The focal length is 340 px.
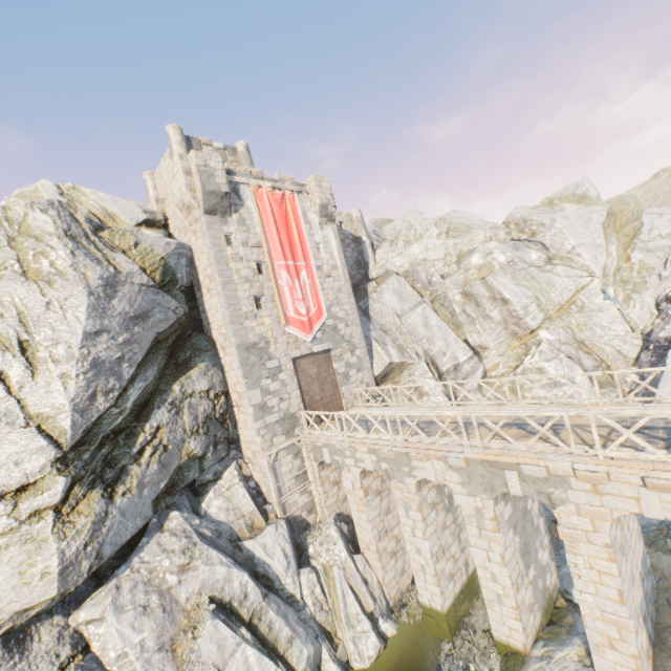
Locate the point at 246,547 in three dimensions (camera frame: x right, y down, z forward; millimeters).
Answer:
(-3763, 9018, 14250)

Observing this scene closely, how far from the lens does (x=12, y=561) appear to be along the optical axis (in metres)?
9.91

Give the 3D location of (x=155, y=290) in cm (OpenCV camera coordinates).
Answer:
(-814, -202, 1520)

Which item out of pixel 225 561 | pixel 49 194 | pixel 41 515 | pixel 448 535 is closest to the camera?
pixel 41 515

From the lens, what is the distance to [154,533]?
12852 millimetres

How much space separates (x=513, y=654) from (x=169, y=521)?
1309 centimetres

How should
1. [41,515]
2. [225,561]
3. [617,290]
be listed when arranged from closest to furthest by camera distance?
[41,515] < [225,561] < [617,290]

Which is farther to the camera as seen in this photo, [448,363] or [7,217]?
[448,363]

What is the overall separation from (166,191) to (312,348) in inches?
643

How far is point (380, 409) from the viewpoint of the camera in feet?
61.1

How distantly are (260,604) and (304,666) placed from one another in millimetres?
2640

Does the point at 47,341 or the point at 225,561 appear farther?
the point at 225,561

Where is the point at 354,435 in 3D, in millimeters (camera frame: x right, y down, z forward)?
(873, 4507, 15102)

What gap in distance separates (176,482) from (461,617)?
518 inches

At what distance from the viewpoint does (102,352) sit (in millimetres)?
12352

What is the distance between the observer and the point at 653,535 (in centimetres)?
1462

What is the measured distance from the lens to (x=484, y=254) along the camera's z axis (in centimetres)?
2712

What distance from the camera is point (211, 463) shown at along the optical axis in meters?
15.6

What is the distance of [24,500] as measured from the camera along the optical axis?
10.1m

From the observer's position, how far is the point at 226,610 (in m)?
12.0

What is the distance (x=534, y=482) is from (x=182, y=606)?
41.0 feet

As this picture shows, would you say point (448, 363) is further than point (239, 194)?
Yes

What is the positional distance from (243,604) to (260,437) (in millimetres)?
6294
